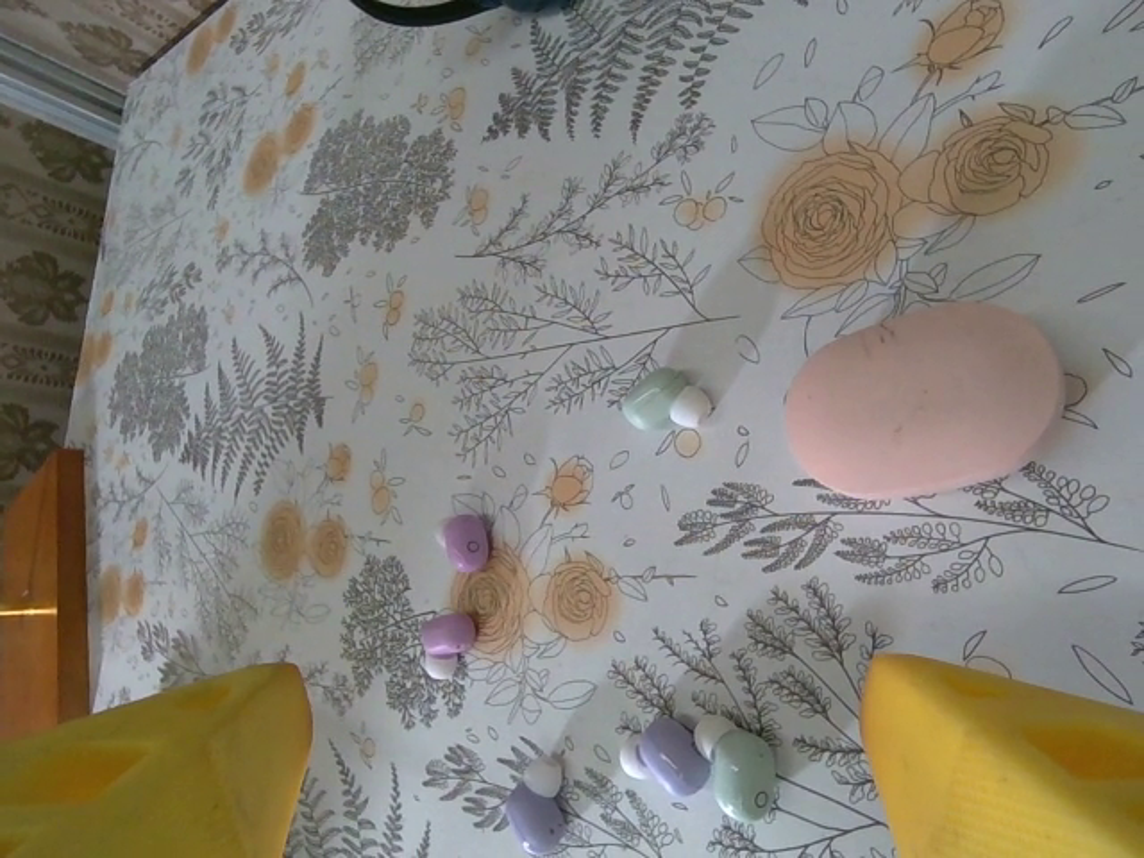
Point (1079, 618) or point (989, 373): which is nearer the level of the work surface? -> Point (1079, 618).
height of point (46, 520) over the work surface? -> Roughly 1.8 cm.
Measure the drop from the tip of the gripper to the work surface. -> Roughly 11.3 cm.
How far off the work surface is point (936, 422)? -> Roughly 2.7 cm.
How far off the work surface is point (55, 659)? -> Roughly 1.8 cm.
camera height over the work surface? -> Roughly 19.2 cm.
